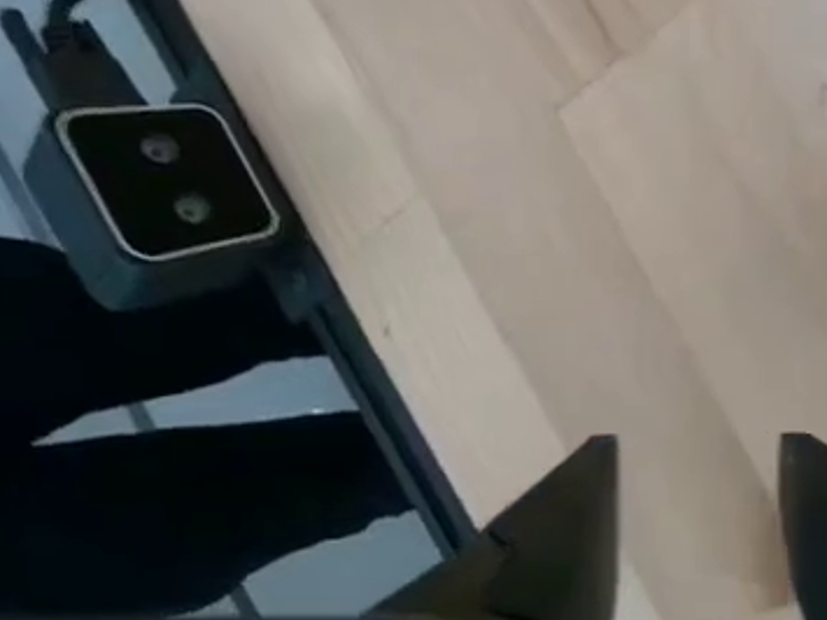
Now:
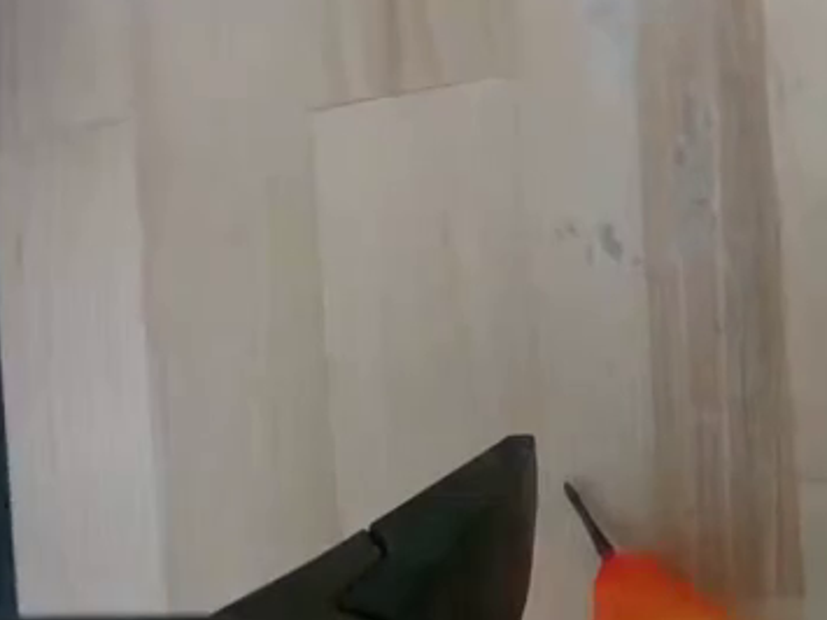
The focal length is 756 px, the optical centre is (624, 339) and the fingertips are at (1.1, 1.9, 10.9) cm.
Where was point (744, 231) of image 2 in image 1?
out of view
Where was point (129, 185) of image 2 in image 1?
[444, 246]
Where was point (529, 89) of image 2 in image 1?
out of view
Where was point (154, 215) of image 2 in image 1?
[473, 259]
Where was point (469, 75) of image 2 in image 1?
[674, 9]
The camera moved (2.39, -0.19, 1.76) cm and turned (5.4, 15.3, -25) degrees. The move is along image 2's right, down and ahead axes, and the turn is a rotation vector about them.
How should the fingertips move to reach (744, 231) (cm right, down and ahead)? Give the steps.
Same point in image 1: out of view, so can't triangulate
Depth by eye ≈ 13.2 cm
Right of the camera = (x − centre x) × depth ÷ focal length = (744 − 624) × 13.2 ÷ 756 = 2.1 cm
Down from the camera = (y − centre y) × depth ÷ focal length = (231 − 339) × 13.2 ÷ 756 = -1.9 cm
From the fingertips = (right, down, depth) − fingertips = (2.1, -1.9, 13.2) − (1.1, 1.9, 10.9) = (1.0, -3.8, 2.3) cm
If I closed now, would that point be between the fingertips? no
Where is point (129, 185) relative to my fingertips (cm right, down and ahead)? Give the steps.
Same point in image 1: (444, 246)
Lens distortion: small
Corrected for the turn = (444, 246) rotated by (-5.4, -15.3, 25) degrees = (269, 191)
Parallax in x = 269 − 129 = 140 px
Pixels from centre = 269 − 624 = -355 px
Depth = (focal length × move right − pixels from centre × move ahead) ÷ parallax = (756 × 2.39 − (-355) × 1.76) ÷ 140 = (1806.84 − (-624.8)) ÷ 140 = 2431.64 ÷ 140 = 17.4 cm
Right of the camera = (x − centre x) × depth ÷ focal length = (129 − 624) × 17.4 ÷ 756 = -11.4 cm
Down from the camera = (y − centre y) × depth ÷ focal length = (185 − 339) × 17.4 ÷ 756 = -3.5 cm
From the fingertips = (right, down, depth) − fingertips = (-11.4, -3.5, 17.4) − (1.1, 1.9, 10.9) = (-12.5, -5.4, 6.5) cm
If I closed now, would that point be between the fingertips? no
